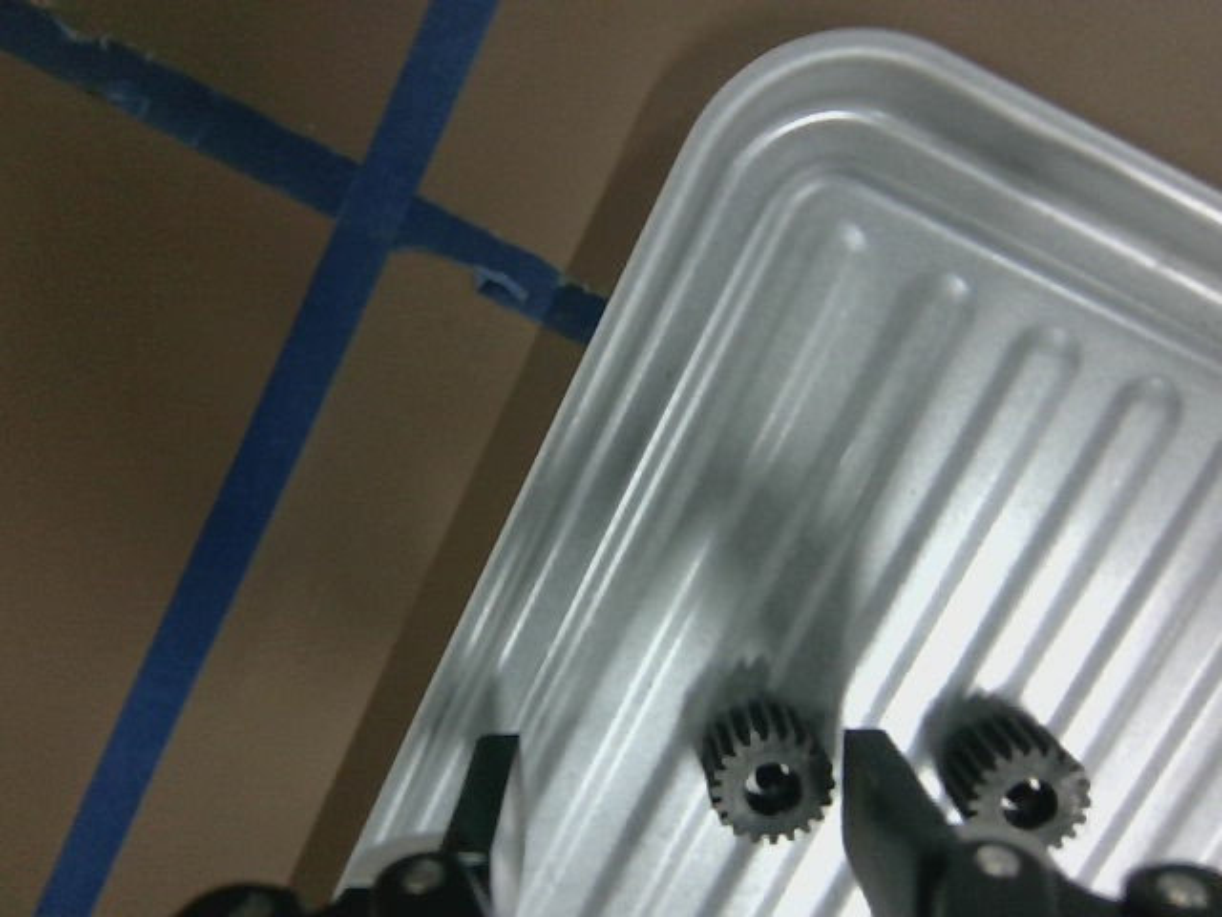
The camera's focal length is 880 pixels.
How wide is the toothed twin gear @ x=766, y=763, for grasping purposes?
21 millimetres

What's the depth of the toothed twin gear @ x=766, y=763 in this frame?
151 millimetres

